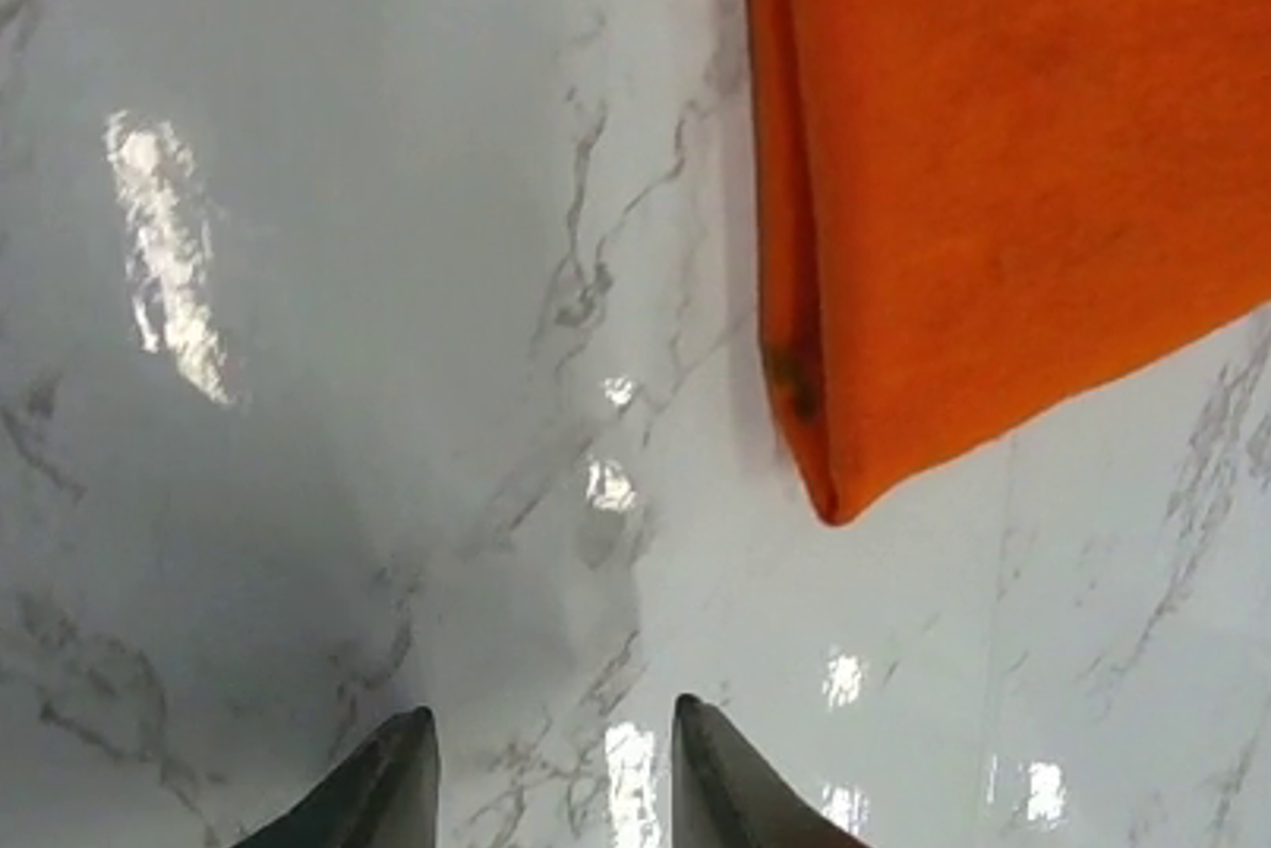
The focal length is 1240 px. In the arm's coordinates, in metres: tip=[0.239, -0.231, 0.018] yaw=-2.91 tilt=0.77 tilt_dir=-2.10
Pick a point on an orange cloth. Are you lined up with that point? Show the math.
Orange cloth: pixel (1105, 83)
Where the gripper would land if lowered vertically: (498, 706)
Offset right in the image ≈ 0.080 m
Offset up in the image ≈ 0.075 m
Image right, in the arm's axes = (cos(yaw), sin(yaw)) = (cos(-2.91), sin(-2.91)) = (-0.973, -0.230)
Image up, in the arm's axes = (-sin(yaw), cos(yaw)) = (0.230, -0.973)
Move = offset right * image right + offset up * image up = 0.080 * (-0.973, -0.230) + 0.075 * (0.230, -0.973) = (-0.061, -0.091) m
New position = tip + move = (0.239, -0.231) + (-0.061, -0.091) = (0.178, -0.322) m
Length of the move = sqrt((-0.061)^2 + (-0.091)^2) = 0.110 m
Lined up (within 0.02 m)? 0.110 >= 0.02, so no
